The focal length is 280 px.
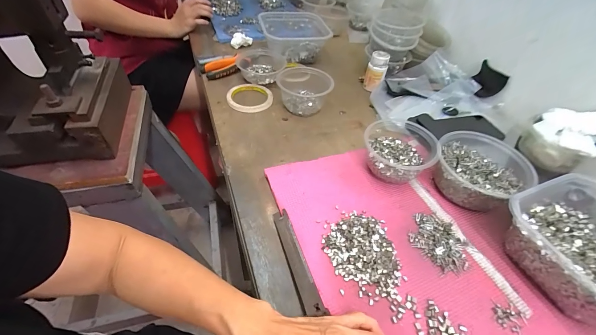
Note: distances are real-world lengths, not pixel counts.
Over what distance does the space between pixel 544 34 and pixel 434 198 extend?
43.8 cm

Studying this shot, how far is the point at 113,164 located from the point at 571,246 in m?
0.723

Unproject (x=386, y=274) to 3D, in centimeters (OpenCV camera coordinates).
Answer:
(11.0, 13.3, 34.5)

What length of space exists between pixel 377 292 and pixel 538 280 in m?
0.201

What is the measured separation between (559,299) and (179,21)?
95.1 centimetres

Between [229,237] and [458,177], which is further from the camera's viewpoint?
[229,237]

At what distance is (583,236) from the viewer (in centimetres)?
38.1

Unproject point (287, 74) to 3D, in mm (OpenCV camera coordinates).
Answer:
(-24, -211, 626)

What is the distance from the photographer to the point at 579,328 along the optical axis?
0.323 meters

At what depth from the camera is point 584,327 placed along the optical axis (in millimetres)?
323

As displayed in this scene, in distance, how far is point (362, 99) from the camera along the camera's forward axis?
0.638 metres

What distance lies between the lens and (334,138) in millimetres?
542

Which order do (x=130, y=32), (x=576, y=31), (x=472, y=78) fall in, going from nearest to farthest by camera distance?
(x=576, y=31)
(x=472, y=78)
(x=130, y=32)

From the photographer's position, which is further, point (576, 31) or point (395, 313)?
point (576, 31)

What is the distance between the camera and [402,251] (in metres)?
0.373

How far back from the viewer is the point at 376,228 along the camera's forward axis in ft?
1.259

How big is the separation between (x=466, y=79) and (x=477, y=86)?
0.040m

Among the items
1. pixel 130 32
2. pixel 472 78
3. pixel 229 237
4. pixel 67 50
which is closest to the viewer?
pixel 67 50

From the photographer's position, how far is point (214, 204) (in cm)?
105.3

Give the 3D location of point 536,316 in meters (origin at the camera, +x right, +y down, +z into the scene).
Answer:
(0.282, 0.176, 0.328)

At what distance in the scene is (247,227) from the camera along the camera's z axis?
39.5 cm

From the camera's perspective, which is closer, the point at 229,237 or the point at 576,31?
the point at 576,31

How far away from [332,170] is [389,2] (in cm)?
53.0
